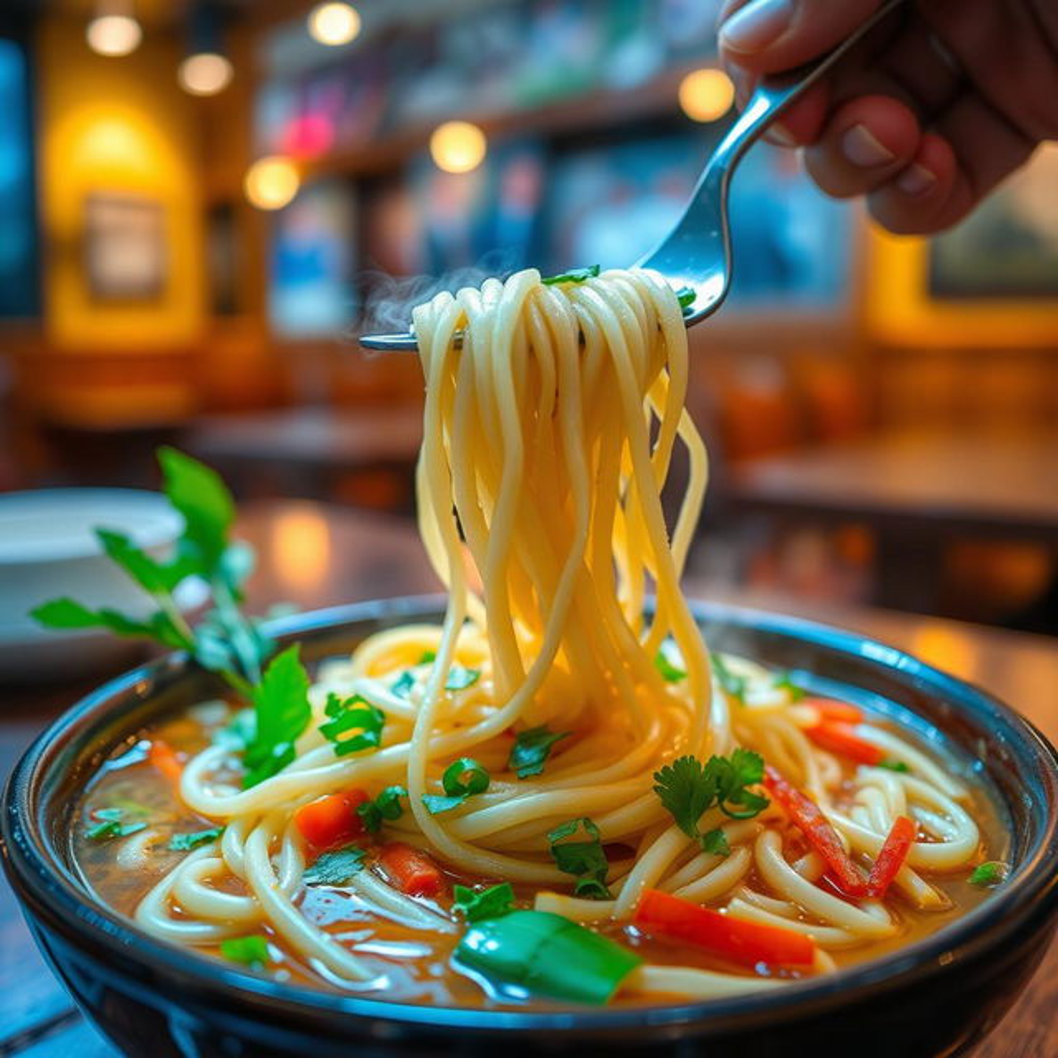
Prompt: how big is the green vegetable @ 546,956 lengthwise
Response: around 0.032 meters

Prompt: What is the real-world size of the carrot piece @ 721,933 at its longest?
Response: around 0.036 meters

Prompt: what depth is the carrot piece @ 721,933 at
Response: around 0.332 meters

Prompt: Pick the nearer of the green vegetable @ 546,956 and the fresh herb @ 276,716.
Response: the green vegetable

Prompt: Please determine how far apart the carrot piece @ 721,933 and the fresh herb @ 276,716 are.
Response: around 0.120 meters

